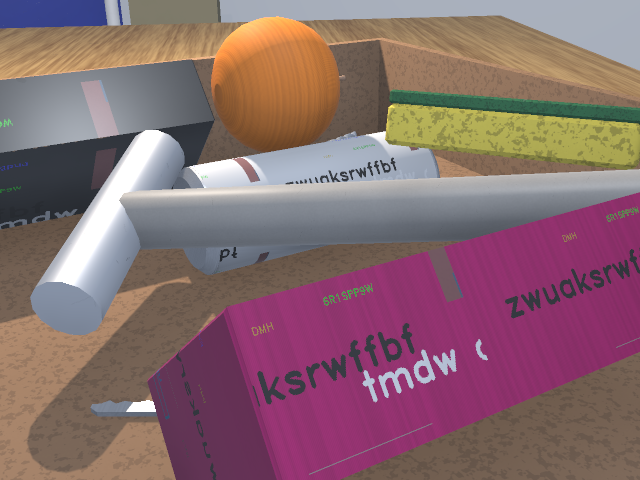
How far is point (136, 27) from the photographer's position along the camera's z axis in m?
1.152

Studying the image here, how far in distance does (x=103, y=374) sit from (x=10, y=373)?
37 mm

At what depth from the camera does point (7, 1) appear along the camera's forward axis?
4.760 ft

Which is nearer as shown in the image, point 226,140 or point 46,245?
point 46,245

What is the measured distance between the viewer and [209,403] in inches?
6.44

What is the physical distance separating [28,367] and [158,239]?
0.071 m

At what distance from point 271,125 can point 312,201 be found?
3.45 inches

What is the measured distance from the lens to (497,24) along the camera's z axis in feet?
3.712

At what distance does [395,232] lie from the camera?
10.82 inches

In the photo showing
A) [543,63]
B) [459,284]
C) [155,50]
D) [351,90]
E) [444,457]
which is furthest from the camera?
[155,50]

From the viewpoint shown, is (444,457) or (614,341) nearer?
(614,341)

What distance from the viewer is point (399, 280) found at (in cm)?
15.6

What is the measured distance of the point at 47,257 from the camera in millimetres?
371

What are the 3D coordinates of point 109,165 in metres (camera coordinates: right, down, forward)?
(-0.113, -0.040, 0.383)

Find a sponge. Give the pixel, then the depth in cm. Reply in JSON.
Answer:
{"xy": [516, 128], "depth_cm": 29.6}

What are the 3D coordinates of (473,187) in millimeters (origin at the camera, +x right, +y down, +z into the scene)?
(58, -20, 268)

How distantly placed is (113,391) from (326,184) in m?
0.113

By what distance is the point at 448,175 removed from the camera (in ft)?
1.570
